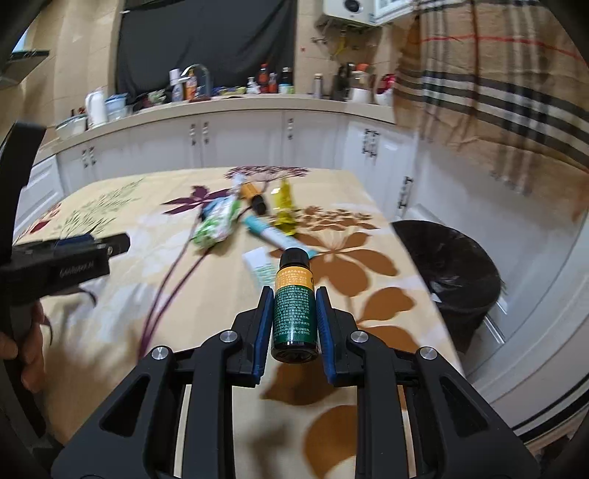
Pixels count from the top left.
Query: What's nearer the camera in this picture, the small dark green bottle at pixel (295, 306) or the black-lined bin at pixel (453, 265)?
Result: small dark green bottle
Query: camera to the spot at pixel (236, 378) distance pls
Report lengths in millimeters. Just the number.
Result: 65
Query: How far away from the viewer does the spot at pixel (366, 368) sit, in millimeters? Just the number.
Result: 62
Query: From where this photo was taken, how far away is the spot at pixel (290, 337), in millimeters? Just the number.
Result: 95
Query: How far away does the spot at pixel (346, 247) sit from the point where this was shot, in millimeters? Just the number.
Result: 240
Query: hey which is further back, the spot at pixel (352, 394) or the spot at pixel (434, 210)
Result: spot at pixel (434, 210)
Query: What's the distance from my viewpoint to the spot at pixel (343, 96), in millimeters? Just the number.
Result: 1249
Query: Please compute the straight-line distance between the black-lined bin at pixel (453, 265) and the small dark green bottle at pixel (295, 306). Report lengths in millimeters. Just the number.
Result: 488
